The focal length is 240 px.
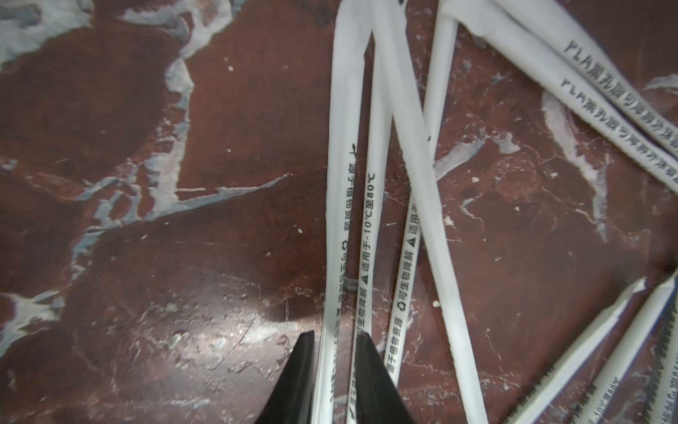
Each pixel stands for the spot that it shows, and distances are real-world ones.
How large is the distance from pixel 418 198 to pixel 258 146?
0.231 feet

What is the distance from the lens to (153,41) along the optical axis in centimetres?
8.9

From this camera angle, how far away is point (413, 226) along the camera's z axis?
10.8cm

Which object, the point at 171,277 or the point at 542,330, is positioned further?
the point at 542,330

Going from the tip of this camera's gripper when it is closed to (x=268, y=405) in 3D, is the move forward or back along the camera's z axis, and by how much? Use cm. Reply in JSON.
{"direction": "back", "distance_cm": 3.4}

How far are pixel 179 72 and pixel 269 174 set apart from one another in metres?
0.049

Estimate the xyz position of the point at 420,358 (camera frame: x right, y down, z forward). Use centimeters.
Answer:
(4.5, 7.3, 12.4)

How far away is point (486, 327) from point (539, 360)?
0.139ft

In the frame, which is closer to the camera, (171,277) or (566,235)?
(171,277)

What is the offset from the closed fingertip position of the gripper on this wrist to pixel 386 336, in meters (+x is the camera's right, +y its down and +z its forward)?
(0.026, 0.009, 0.025)

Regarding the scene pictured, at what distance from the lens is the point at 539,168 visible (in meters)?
0.117

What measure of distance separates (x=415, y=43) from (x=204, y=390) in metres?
0.175

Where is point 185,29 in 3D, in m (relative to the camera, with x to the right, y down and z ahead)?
(-0.056, -0.063, 0.090)

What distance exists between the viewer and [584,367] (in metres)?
0.140

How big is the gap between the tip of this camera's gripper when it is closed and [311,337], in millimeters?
12

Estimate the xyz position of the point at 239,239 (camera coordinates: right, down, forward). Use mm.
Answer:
(-41, 12, 103)

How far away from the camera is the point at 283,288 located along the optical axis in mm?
109

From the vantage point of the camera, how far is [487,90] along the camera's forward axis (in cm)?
10.8

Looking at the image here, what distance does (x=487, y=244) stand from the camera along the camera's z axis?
0.390ft

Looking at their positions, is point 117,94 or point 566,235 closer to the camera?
point 117,94

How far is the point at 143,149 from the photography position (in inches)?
3.69

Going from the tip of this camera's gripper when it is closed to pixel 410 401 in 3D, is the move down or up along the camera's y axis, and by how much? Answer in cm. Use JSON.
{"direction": "down", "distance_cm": 4.6}

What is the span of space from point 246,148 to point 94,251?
2.86 inches

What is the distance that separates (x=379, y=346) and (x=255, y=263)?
0.073m

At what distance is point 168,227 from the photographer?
0.324 ft
